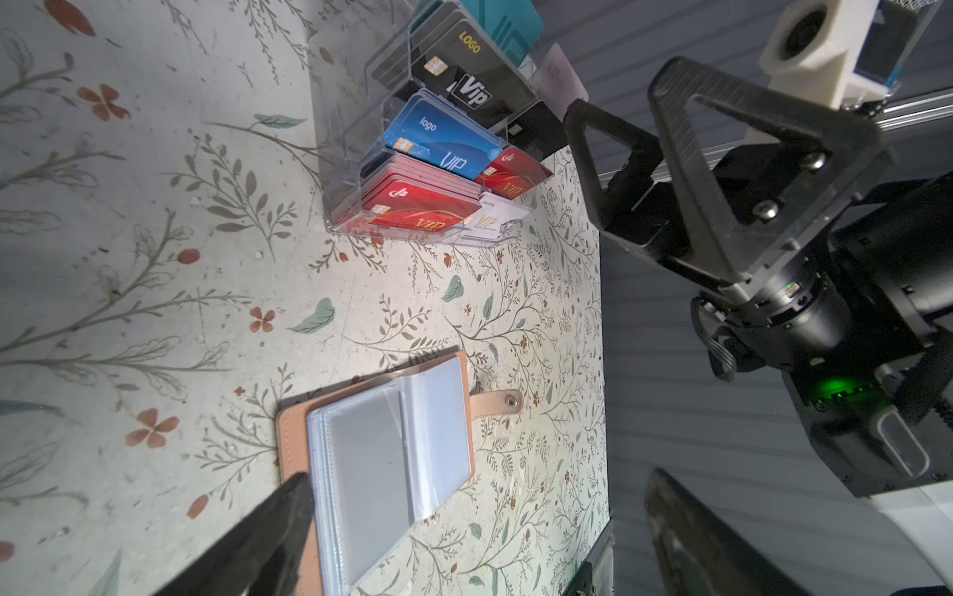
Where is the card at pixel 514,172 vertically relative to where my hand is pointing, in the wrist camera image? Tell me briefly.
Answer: It's 53 millimetres up.
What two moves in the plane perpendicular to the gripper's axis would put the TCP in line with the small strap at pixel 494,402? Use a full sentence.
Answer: The gripper should go 19 millimetres to the right and 128 millimetres down.
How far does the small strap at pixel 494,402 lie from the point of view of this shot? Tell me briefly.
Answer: About 305 millimetres.
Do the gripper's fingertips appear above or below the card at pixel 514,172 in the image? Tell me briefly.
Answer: The gripper's fingertips appear below the card at pixel 514,172 in the image.
